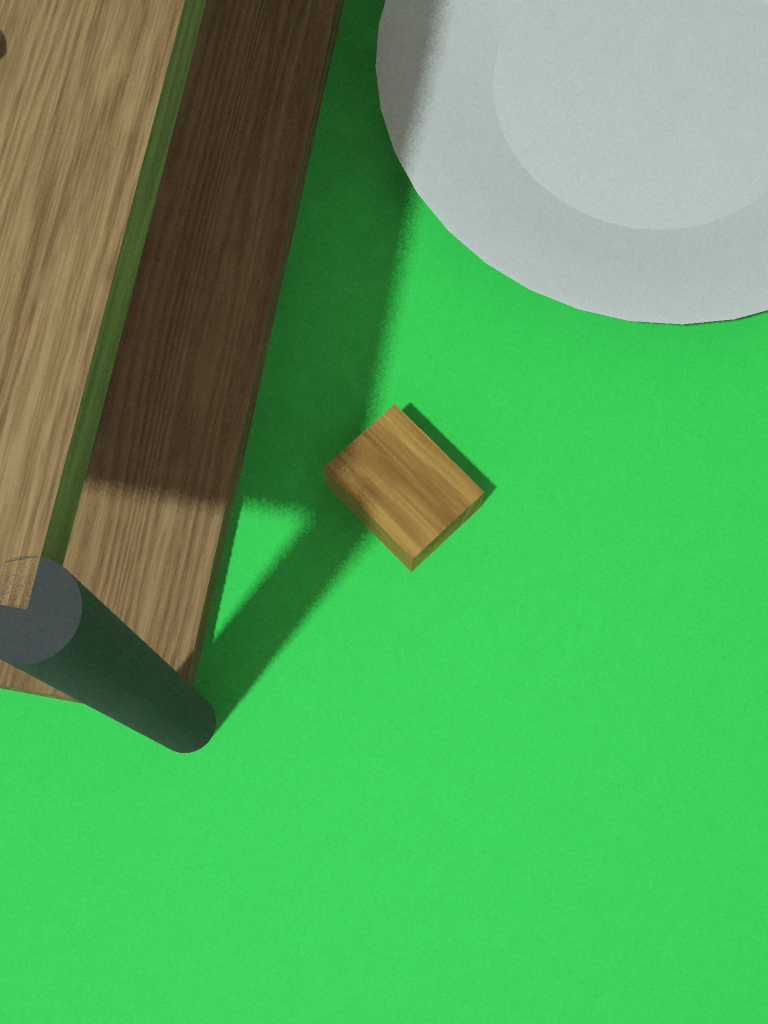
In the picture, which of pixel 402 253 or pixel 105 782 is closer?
pixel 105 782

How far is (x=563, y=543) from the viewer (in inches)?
18.49

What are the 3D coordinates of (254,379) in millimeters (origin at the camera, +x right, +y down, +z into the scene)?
(-48, -49, 471)

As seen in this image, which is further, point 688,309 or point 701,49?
point 701,49

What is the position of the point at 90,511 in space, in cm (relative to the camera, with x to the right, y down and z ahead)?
(-10.6, 0.0, 45.5)

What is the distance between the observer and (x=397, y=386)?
1.594ft

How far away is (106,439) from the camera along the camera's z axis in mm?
463

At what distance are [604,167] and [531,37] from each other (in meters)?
0.07

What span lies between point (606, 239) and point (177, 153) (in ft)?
0.56

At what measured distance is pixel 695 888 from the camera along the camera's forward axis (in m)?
0.44

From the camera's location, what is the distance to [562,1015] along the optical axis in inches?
16.78

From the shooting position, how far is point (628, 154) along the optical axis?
0.51 metres

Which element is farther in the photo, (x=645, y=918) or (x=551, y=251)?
(x=551, y=251)

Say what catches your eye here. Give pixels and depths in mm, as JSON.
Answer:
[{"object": "block", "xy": [403, 487], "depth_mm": 453}]

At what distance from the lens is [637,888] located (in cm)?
43.7

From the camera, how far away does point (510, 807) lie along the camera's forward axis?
444 mm

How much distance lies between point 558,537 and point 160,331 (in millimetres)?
168

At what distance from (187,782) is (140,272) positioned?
191 millimetres
